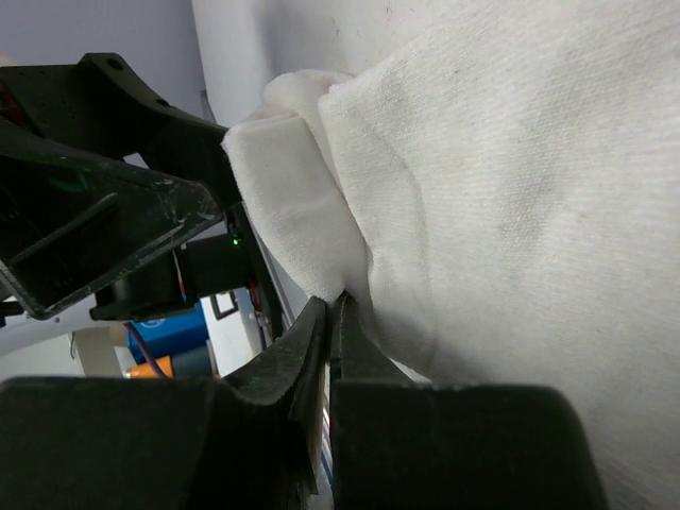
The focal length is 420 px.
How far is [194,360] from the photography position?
232.9cm

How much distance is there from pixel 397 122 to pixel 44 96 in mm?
183

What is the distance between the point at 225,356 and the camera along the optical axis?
2.13 m

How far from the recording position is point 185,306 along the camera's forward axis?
1.360 ft

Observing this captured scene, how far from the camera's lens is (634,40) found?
0.05 meters

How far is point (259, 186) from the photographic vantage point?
0.425 ft

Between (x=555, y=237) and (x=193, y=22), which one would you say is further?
(x=193, y=22)

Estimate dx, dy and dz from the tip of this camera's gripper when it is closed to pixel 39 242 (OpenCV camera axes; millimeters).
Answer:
(-109, -22, 4)

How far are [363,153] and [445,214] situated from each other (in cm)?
3.2

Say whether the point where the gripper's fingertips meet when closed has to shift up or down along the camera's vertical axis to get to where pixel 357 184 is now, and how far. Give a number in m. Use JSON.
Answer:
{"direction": "up", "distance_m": 0.039}

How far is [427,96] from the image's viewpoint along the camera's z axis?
0.09 m

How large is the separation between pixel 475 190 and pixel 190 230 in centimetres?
9.7

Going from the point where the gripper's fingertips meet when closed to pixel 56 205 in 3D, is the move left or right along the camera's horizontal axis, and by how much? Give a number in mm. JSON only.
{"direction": "left", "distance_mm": 100}

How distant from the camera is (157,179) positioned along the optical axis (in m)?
0.14

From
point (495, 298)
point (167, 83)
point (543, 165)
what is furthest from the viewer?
point (167, 83)

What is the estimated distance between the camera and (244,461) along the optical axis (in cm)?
4.3

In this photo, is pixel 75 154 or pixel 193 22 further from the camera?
pixel 193 22

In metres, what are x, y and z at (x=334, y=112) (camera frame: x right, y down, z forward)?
(-0.004, -0.039, 0.117)

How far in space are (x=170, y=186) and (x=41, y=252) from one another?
6.4 centimetres

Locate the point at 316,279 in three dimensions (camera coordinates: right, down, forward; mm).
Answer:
(-10, 9, 133)

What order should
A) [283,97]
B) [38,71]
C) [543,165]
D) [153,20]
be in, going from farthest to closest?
[153,20] > [38,71] > [283,97] > [543,165]

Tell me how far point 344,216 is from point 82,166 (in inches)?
3.54

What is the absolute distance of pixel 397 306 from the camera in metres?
0.13

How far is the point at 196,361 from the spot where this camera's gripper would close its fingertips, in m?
2.42

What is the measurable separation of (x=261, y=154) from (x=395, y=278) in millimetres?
56

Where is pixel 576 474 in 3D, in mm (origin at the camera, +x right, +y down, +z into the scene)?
(16, 16, 29)

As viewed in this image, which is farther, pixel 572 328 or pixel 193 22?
pixel 193 22
